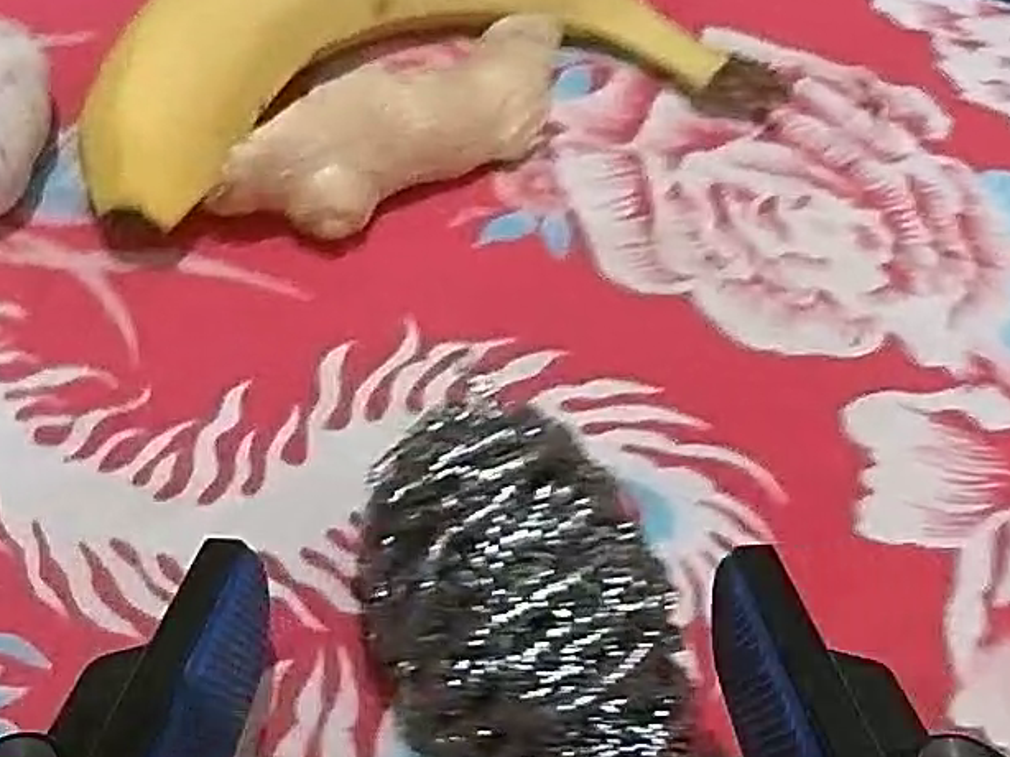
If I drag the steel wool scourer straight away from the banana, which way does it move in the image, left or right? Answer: Right
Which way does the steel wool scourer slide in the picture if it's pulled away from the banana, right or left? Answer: Right
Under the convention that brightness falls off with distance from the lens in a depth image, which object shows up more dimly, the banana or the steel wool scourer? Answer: The banana
